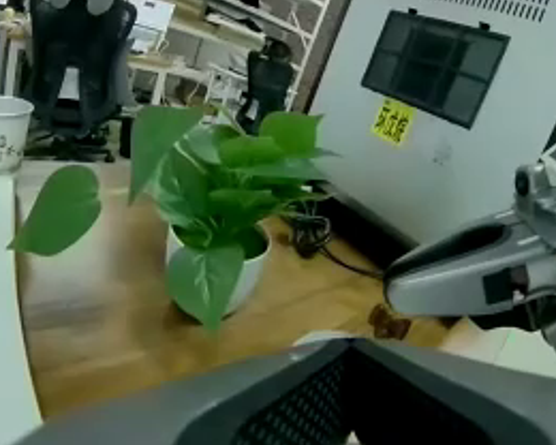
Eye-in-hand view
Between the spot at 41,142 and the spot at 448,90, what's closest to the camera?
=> spot at 448,90
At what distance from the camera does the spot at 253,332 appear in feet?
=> 1.1
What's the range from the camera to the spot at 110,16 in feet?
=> 4.2
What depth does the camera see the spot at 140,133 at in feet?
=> 0.6
